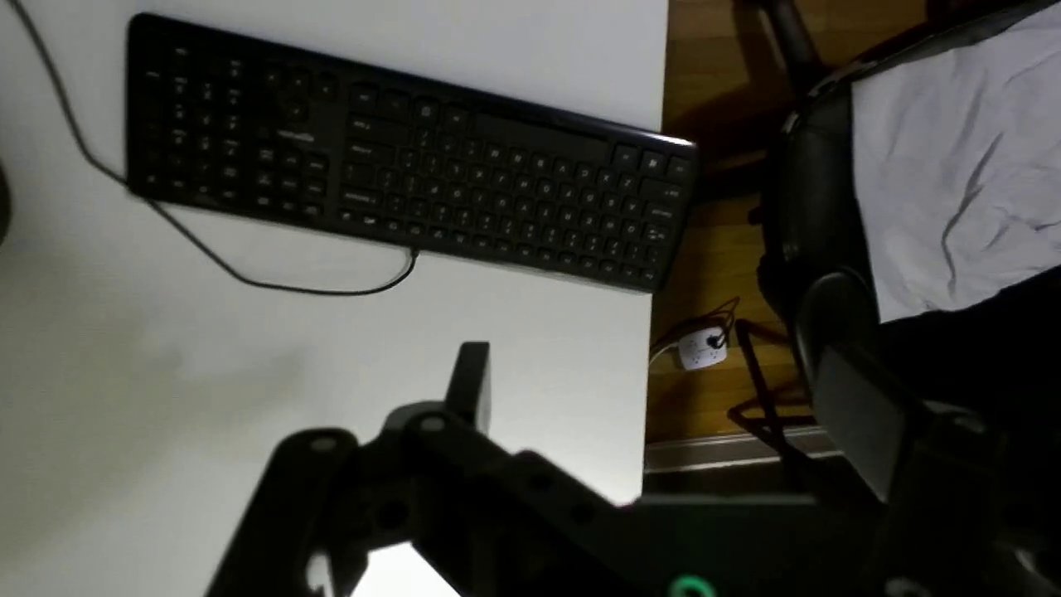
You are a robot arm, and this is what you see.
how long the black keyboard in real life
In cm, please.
Taking its longest dimension, the black keyboard measures about 44.9 centimetres.

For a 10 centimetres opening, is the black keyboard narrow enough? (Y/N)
N

